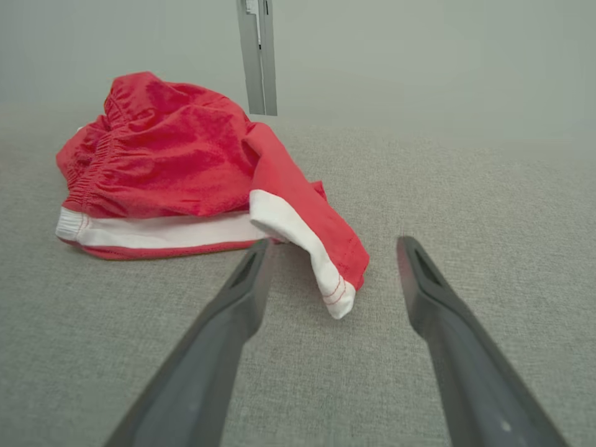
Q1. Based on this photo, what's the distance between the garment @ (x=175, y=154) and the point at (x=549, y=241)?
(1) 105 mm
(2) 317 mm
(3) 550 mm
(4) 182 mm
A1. 2

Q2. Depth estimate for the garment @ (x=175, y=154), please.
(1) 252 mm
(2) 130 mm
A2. 1

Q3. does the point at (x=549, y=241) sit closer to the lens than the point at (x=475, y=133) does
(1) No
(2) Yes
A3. 2

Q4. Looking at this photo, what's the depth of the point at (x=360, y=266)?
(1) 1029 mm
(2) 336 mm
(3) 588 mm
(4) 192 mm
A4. 4

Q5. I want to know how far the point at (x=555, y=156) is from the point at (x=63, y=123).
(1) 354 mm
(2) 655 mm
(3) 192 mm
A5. 2

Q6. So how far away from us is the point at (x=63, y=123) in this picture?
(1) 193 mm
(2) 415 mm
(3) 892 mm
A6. 2

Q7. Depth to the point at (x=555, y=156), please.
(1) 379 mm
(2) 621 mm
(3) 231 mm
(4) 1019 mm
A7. 1

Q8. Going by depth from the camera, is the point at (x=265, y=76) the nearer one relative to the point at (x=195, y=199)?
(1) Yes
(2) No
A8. 2

